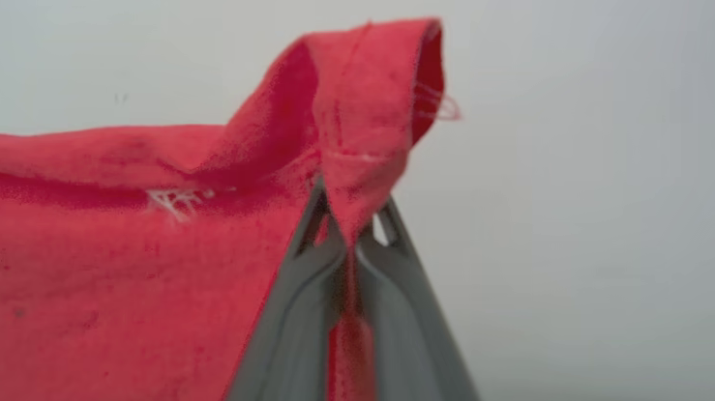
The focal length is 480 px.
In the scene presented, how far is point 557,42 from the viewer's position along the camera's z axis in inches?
16.97

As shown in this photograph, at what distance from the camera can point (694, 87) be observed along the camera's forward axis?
42.7 cm

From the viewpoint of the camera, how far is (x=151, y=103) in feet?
1.783

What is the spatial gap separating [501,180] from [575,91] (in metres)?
0.114

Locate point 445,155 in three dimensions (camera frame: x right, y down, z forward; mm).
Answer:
(92, -49, 502)

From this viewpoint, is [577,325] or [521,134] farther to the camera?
[577,325]

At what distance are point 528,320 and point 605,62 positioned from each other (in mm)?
305

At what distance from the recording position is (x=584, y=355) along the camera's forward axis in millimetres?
580

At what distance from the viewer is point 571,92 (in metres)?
0.449

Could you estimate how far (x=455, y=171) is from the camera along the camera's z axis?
1.666ft

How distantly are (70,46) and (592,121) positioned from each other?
1.917 ft

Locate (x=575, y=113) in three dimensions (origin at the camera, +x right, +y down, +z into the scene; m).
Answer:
(0.211, -0.085, 0.457)

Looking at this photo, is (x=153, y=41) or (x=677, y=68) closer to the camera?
(x=677, y=68)

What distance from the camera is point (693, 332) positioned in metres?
0.539

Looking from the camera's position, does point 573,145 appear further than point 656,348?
No

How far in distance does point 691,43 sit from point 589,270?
249mm

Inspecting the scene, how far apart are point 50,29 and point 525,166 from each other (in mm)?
564

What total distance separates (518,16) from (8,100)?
0.628 meters

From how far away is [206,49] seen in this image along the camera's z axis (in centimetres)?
50.0

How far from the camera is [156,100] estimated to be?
0.539 metres

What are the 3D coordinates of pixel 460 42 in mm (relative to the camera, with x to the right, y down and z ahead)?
(99, -154, 448)
